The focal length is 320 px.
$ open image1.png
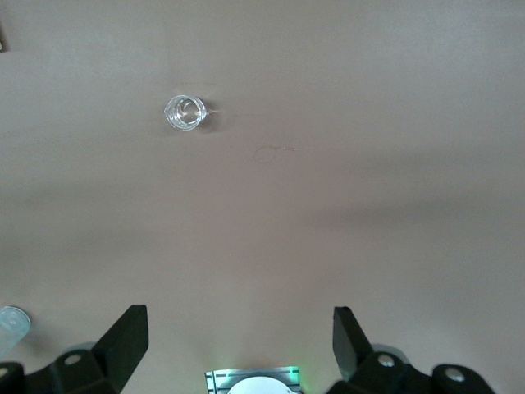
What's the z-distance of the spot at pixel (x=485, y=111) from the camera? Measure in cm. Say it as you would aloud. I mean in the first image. fifty centimetres
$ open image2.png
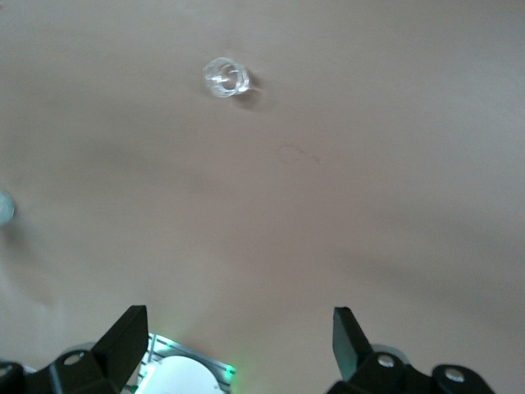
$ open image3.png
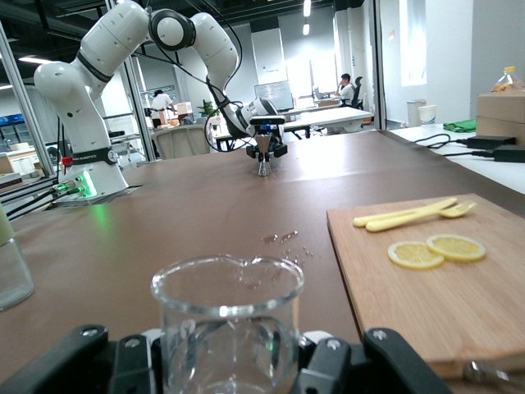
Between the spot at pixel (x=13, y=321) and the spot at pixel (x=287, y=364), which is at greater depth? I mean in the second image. the spot at pixel (x=13, y=321)
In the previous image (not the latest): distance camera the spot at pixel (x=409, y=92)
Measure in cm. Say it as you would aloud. forty-two centimetres
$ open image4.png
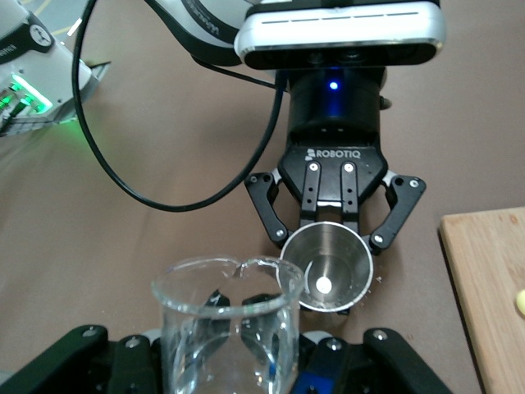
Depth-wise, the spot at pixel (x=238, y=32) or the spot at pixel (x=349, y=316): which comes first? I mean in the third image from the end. the spot at pixel (x=349, y=316)
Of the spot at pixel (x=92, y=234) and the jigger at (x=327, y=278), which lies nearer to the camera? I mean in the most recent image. the jigger at (x=327, y=278)
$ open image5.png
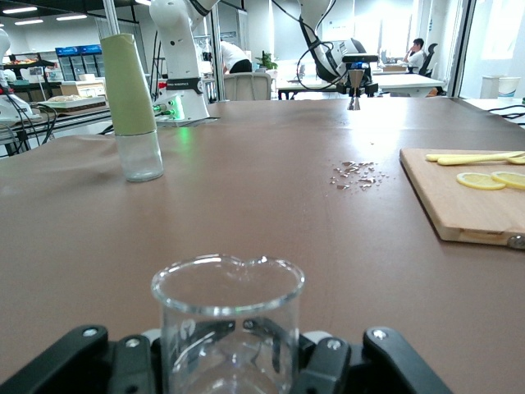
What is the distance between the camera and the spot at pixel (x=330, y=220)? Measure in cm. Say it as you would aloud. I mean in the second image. fifty centimetres
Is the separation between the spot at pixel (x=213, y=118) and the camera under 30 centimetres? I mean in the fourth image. nope
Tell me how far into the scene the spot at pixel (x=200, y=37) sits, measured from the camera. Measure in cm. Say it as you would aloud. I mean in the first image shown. forty-six centimetres
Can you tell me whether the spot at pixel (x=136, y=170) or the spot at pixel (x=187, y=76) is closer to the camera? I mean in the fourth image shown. the spot at pixel (x=136, y=170)
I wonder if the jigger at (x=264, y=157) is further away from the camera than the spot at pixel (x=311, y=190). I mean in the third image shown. yep
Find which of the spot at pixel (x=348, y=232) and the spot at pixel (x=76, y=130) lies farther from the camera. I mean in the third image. the spot at pixel (x=76, y=130)
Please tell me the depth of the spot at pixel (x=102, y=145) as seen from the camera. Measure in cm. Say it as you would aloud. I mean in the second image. fifty-four centimetres
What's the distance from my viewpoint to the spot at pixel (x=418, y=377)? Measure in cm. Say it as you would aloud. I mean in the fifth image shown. nine centimetres
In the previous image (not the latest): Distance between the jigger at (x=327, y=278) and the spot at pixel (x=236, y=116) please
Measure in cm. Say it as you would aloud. thirty-four centimetres
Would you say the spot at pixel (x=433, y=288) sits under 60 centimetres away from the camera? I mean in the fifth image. yep
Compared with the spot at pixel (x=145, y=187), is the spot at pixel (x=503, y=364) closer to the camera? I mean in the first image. nope
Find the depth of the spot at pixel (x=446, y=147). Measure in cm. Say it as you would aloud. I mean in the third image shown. ninety-seven centimetres
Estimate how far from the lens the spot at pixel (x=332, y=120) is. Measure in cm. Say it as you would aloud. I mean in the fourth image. twenty-three centimetres
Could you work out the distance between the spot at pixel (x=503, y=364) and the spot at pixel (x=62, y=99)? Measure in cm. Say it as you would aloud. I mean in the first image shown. ninety-seven centimetres
